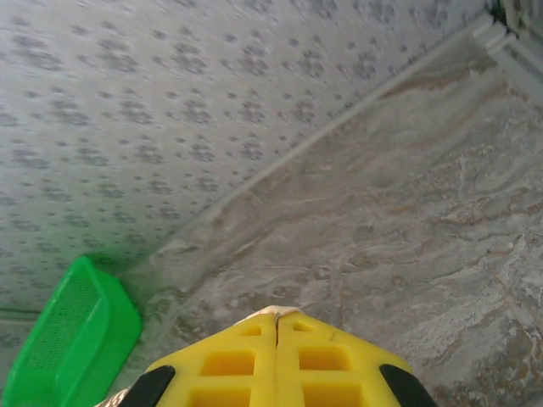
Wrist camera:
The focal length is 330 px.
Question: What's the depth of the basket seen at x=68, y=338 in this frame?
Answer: 78.1 cm.

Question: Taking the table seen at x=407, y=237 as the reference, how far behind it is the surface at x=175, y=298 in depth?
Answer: 22.8 cm.

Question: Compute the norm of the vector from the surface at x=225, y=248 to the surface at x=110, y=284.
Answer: 27.6 cm.

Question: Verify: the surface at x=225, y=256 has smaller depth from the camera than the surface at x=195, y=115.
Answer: No.

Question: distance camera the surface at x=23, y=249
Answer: 67.5 cm.

